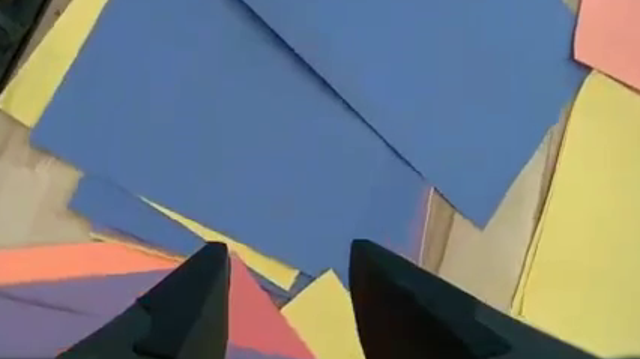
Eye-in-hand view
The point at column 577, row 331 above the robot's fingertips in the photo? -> No.
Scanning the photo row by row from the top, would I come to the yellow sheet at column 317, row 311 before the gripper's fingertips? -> No.
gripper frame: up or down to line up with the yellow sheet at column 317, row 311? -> Move the gripper down.
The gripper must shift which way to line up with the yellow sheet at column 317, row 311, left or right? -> Right, as far as I can tell.
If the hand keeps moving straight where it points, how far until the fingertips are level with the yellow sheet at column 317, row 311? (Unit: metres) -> Estimated 0.188 metres.
